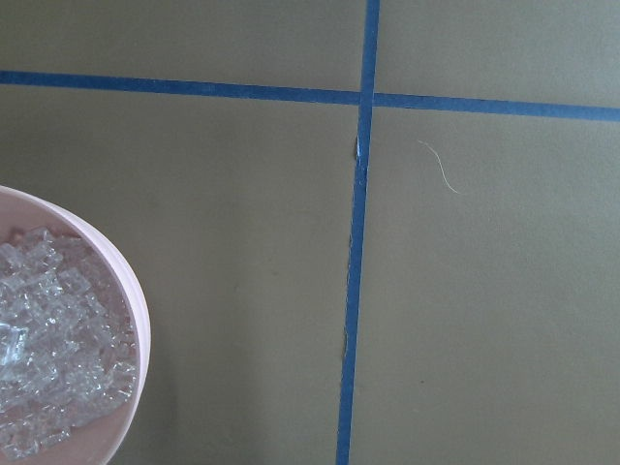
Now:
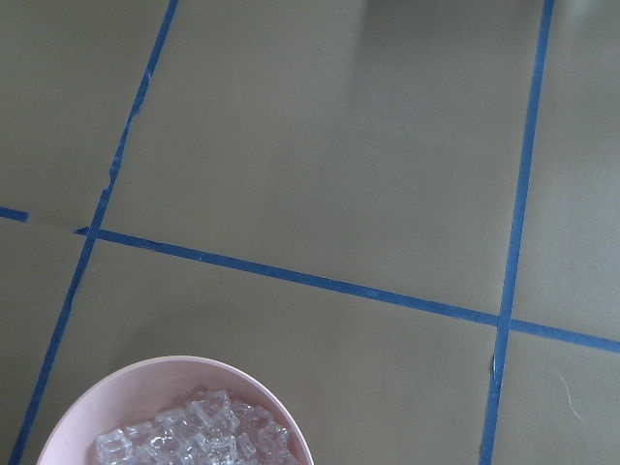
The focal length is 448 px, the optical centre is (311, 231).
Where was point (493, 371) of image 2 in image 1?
[358, 156]
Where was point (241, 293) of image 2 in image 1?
[48, 113]
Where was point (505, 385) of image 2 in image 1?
[371, 169]
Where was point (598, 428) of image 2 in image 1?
[474, 199]
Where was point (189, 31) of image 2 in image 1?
out of view
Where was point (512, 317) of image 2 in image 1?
[376, 91]
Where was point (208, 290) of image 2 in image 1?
[6, 117]
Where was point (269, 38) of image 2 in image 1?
out of view
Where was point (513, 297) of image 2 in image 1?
[375, 67]
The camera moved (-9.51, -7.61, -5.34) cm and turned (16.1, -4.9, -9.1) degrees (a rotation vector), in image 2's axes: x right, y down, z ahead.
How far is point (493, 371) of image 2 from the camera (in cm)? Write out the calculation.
In image 1: (358, 156)
Lens distortion: small
With the camera's turn undone = (358, 156) rotated by (-16.1, 4.9, 9.1) degrees = (398, 294)
Parallax in x = 398 − 493 = -95 px
Pixels from centre = 398 − 311 = 87 px
Depth = (focal length × move right − pixels from centre × move ahead) ÷ parallax = (448 × (-9.51) − 87 × (-5.34)) ÷ (-95) = (-4260.48 − (-464.58)) ÷ (-95) = -3795.9 ÷ (-95) = 40.0 cm
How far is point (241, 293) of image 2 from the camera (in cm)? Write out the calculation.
In image 1: (48, 113)
Lens distortion: small
With the camera's turn undone = (48, 113) rotated by (-16.1, 4.9, 9.1) degrees = (117, 210)
Parallax in x = 117 − 241 = -124 px
Pixels from centre = 117 − 311 = -194 px
Depth = (focal length × move right − pixels from centre × move ahead) ÷ parallax = (448 × (-9.51) − (-194) × (-5.34)) ÷ (-124) = (-4260.48 − 1035.96) ÷ (-124) = -5296.44 ÷ (-124) = 42.7 cm
